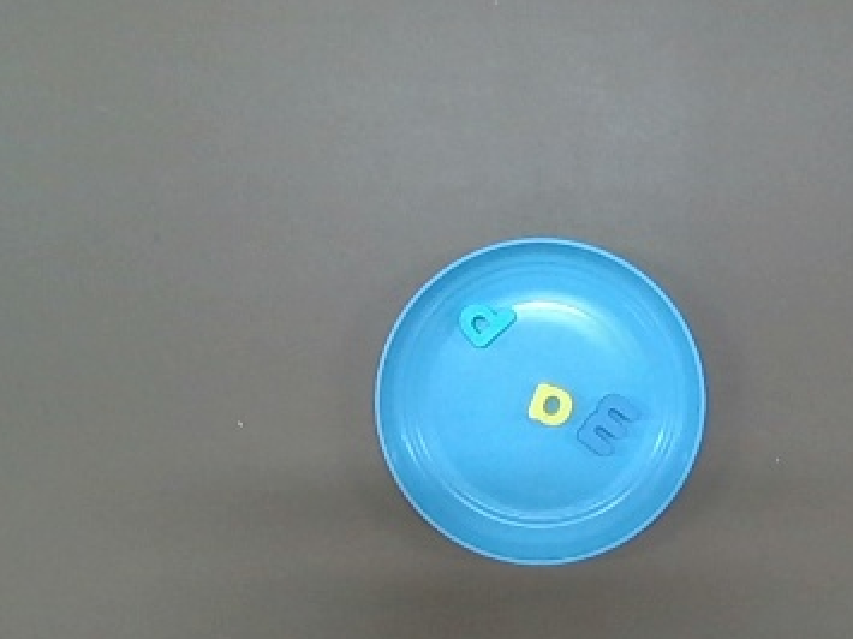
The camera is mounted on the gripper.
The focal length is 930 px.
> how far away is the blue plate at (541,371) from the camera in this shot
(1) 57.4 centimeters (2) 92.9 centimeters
(1) 57.4 centimeters
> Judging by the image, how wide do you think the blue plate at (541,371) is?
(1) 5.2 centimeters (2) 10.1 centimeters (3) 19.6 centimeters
(3) 19.6 centimeters
